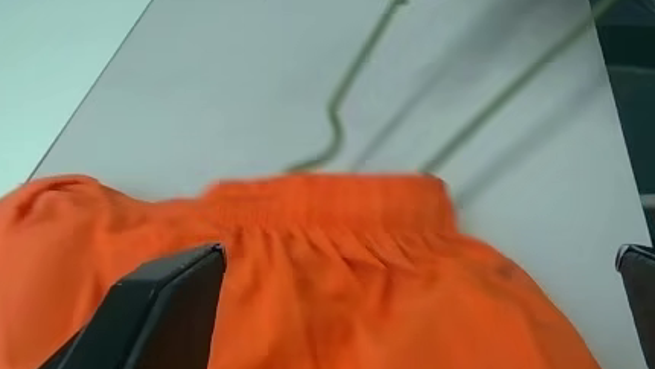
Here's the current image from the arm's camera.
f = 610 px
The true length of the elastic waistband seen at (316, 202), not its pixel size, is 12.3 cm.
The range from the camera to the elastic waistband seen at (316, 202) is 30.3 cm.
